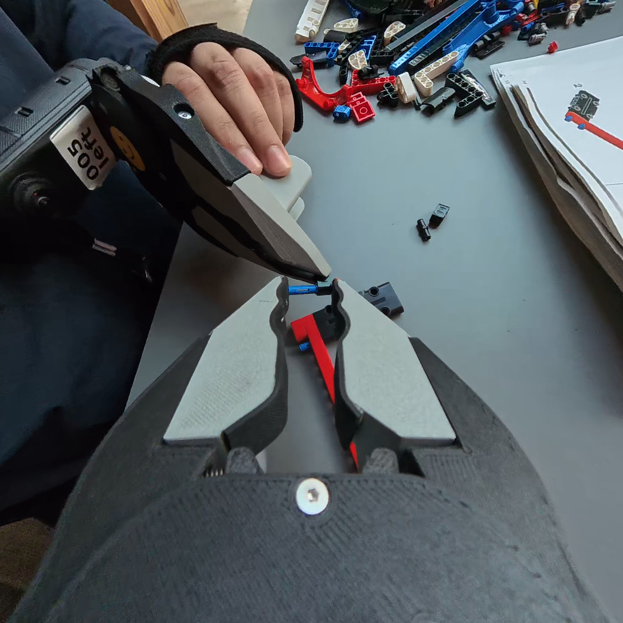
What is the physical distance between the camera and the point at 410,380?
0.259ft

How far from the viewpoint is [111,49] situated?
229 mm

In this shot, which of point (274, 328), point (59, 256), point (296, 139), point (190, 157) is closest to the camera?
point (274, 328)

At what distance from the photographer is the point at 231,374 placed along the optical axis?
0.261 ft

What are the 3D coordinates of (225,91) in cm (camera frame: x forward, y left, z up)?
(13.7, 4.4, 11.2)

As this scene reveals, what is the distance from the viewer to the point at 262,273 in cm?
21.3

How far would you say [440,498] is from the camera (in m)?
0.050

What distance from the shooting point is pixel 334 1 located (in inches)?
12.39

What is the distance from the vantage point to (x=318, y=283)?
0.494 feet

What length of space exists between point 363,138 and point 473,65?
119 millimetres

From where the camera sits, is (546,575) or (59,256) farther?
(59,256)

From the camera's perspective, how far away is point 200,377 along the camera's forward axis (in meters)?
0.079

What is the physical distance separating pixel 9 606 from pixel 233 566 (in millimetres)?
1420

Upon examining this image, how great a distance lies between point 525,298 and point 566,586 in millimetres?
165

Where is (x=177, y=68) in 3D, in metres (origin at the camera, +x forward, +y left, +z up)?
(0.140, 0.070, 0.126)

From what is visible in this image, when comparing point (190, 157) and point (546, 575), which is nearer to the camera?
point (546, 575)

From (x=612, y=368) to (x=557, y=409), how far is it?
3.8cm

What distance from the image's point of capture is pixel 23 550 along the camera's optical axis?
845 millimetres

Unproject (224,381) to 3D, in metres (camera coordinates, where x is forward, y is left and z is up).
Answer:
(0.078, 0.025, -0.020)

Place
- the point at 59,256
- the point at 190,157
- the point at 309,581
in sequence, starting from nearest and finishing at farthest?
the point at 309,581, the point at 190,157, the point at 59,256

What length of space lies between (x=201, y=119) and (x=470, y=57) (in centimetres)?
26.2

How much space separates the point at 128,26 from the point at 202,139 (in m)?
0.233

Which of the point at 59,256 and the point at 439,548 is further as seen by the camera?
the point at 59,256
